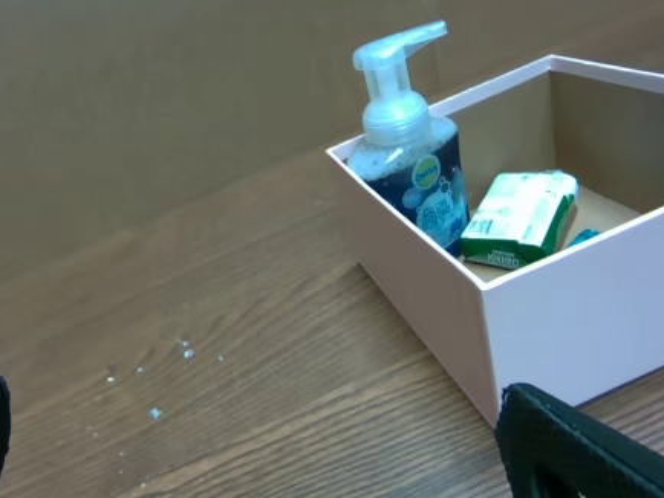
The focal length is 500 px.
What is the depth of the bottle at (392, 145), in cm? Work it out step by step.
Actual size ≈ 6.8 cm
Endpoints: (354, 150), (457, 137)
Apparent size = √((457 − 354)² + (150 − 137)²) = 104 px
Depth = focal length × actual size ÷ apparent size = 500 × 6.8 ÷ 104 = 32.7 cm
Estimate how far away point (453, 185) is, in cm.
34.0
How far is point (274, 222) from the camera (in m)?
0.505
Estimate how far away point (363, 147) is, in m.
0.334
